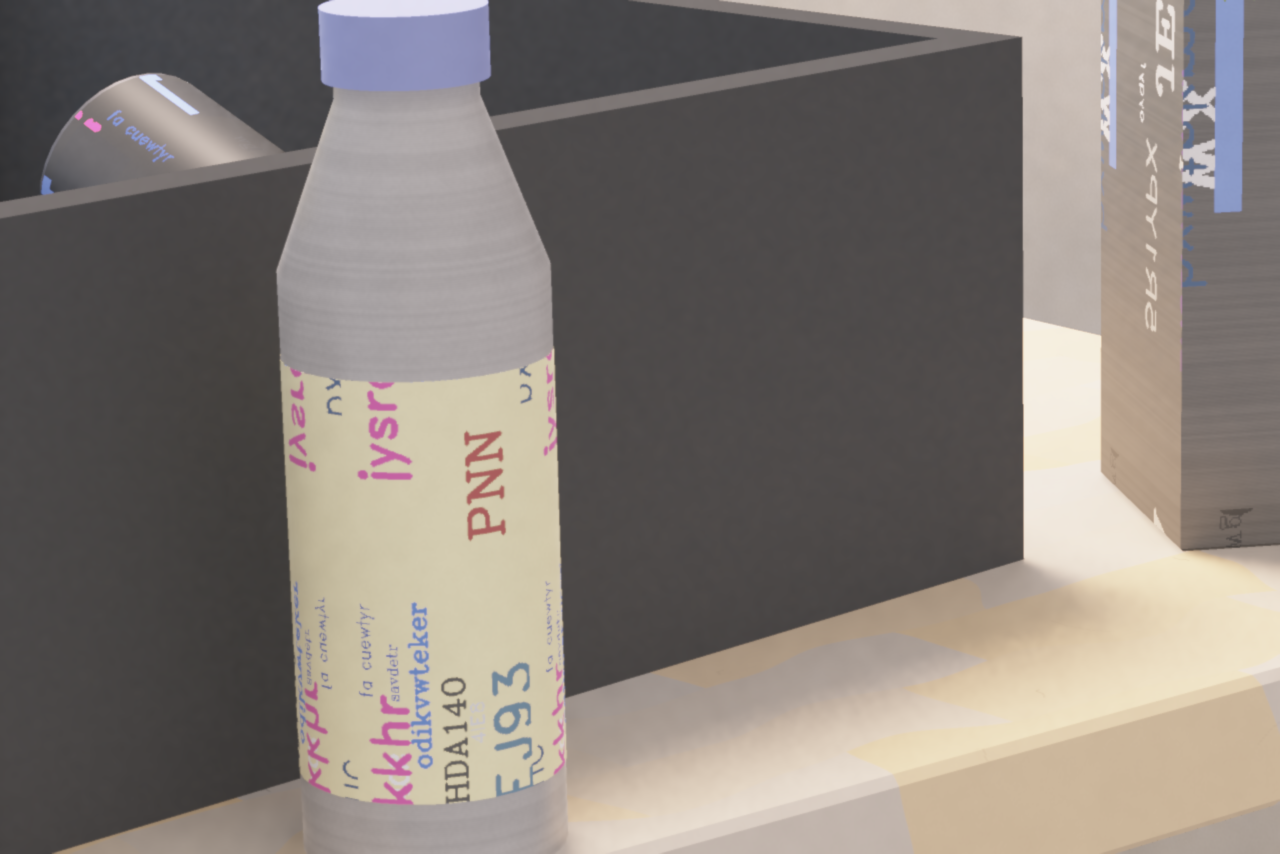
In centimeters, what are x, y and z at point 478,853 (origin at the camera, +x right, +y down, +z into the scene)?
(-2.9, 7.7, 74.3)

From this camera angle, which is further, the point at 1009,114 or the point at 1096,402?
the point at 1096,402

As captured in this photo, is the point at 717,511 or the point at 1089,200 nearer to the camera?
the point at 717,511

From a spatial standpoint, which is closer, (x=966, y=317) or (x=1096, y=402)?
(x=966, y=317)

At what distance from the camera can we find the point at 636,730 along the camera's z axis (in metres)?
0.82

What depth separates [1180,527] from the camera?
3.087 feet

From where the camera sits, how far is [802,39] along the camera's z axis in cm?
94.4

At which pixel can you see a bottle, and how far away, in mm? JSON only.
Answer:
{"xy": [421, 456], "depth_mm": 723}

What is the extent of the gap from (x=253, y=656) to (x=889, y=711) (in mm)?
133

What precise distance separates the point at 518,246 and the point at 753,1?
0.69 meters

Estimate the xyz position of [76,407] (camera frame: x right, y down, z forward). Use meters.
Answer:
(-0.103, -0.004, 0.751)

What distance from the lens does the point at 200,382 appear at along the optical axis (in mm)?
769

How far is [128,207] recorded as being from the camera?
29.59 inches

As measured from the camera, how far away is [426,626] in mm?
731

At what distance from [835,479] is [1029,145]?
1.420 feet

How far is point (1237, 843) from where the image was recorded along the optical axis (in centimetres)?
128.1

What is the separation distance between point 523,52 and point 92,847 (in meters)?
0.31

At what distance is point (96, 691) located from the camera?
764 millimetres
